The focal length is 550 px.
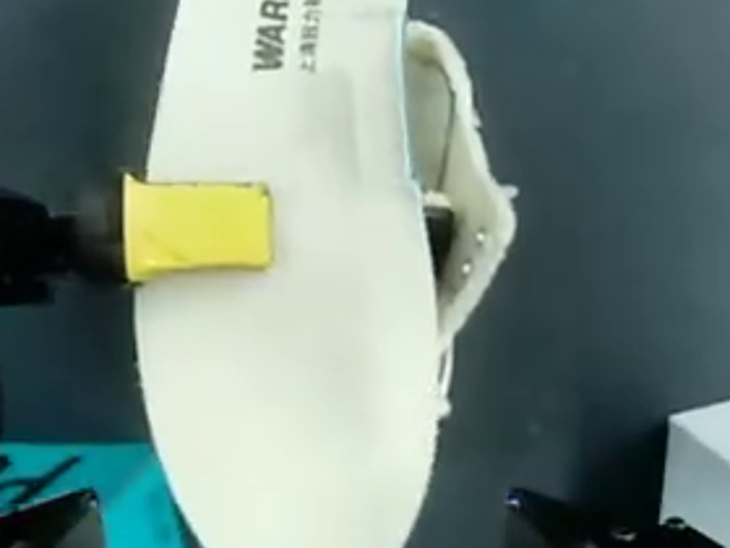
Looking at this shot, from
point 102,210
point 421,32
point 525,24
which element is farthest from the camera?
point 525,24

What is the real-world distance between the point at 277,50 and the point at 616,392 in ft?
1.09

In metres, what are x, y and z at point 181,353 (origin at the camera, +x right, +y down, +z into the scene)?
(-0.051, 0.022, 0.145)

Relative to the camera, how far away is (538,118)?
343 millimetres

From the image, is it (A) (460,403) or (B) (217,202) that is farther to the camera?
(A) (460,403)

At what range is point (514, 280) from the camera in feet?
1.17

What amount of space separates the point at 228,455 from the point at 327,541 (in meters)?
0.04

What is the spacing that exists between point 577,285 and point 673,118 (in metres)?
0.14

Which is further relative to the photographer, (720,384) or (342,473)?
(720,384)

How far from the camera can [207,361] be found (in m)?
0.15

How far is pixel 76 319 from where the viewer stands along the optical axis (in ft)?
1.19

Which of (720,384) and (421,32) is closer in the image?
(421,32)

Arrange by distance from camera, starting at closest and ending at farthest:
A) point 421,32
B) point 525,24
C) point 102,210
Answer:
point 102,210, point 421,32, point 525,24

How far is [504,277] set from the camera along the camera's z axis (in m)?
0.35

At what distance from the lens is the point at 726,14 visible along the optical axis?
332 mm

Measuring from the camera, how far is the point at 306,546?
5.64 inches

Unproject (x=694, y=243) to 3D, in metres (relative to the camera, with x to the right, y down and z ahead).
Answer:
(0.241, -0.025, 0.350)

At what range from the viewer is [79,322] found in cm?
36.2

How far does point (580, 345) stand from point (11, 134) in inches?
17.43

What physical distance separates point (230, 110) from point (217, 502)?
0.11 m

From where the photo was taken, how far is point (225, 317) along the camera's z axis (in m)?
0.15

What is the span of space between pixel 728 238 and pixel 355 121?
1.125 feet

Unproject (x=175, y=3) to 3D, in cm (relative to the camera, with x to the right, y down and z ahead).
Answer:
(-12.6, -19.2, 33.8)
